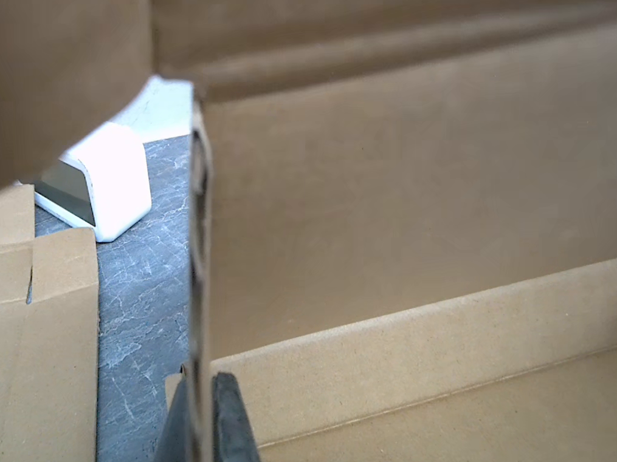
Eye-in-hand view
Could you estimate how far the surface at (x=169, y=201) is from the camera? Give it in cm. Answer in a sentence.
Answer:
The surface at (x=169, y=201) appears at a camera distance of 33.8 centimetres.
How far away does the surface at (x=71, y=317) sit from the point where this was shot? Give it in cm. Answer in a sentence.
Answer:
Seen from the camera, the surface at (x=71, y=317) lies at a depth of 23.2 centimetres.
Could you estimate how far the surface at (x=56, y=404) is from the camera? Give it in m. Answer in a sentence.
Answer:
The surface at (x=56, y=404) appears at a camera distance of 0.195 metres.
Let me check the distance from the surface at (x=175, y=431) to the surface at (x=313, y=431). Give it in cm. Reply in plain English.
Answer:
Straight-line distance, the surface at (x=175, y=431) to the surface at (x=313, y=431): 14.2 centimetres.
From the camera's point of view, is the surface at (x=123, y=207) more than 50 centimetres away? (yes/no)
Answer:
No.
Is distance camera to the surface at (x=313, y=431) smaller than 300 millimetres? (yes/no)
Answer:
Yes.
